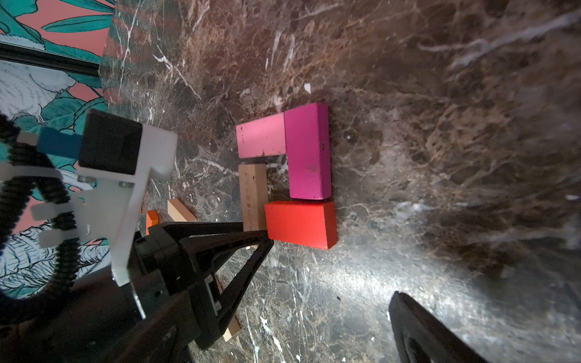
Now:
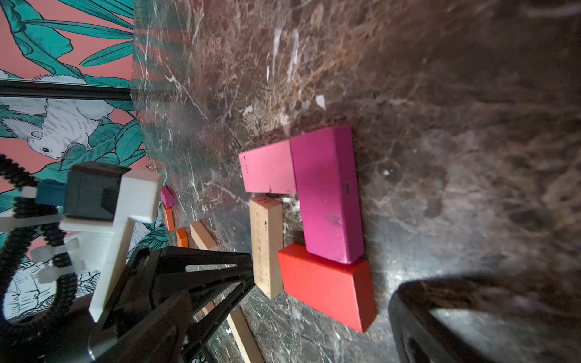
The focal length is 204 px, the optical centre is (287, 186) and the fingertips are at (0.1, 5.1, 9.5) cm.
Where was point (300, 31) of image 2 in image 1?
[296, 36]
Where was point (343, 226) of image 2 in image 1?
[319, 172]
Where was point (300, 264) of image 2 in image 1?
[283, 209]
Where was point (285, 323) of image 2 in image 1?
[262, 274]
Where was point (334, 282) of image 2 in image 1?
[309, 216]
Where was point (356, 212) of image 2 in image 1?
[328, 165]
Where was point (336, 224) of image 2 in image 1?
[314, 171]
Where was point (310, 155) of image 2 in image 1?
[299, 123]
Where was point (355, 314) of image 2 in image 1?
[323, 237]
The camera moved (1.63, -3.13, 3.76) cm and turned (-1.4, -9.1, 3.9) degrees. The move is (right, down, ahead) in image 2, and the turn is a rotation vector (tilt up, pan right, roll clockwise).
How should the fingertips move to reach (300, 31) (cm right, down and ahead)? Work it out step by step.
In image 1: (296, 36)
Lens distortion: small
With the camera's turn undone = (296, 36) rotated by (1.4, 9.1, -3.9) degrees = (319, 24)
Disparity in x = 319 - 300 = 19 px
Pixels from centre = 319 - 287 = 32 px
Depth = (focal length · move right - pixels from centre · move ahead) / disparity = (204 · 1.63 - 32 · 3.76) / 19 = (332.52 - 120.32) / 19 = 212.2 / 19 = 11.2 cm
Right of the camera ≈ 0.7 cm
Down from the camera ≈ -8.0 cm
From the fingertips = (right, down, depth) - fingertips = (0.7, -8.0, 11.2) - (0.1, 5.1, 9.5) = (0.6, -13.1, 1.7) cm
Between the fingers? no
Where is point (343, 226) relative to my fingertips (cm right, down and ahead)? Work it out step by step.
In image 1: (319, 172)
Lens distortion: small
With the camera's turn undone = (319, 172) rotated by (1.4, 9.1, -3.9) degrees = (352, 163)
Disparity in y = 163 - 226 = -63 px
Pixels from centre = 163 - 186 = -23 px
Depth = (focal length · move down - pixels from centre · move ahead) / disparity = (204 · (-3.13) - (-23) · 3.76) / (-63) = (-638.52 - (-86.48)) / (-63) = -552.04 / (-63) = 8.8 cm
Right of the camera = (x - centre x) · depth / focal length = (343 - 287) · 8.8 / 204 = 2.4 cm
Down from the camera = (y - centre y) · depth / focal length = (226 - 186) · 8.8 / 204 = 1.7 cm
From the fingertips = (right, down, depth) - fingertips = (2.4, 1.7, 8.8) - (0.1, 5.1, 9.5) = (2.3, -3.4, -0.7) cm
Between the fingers? no
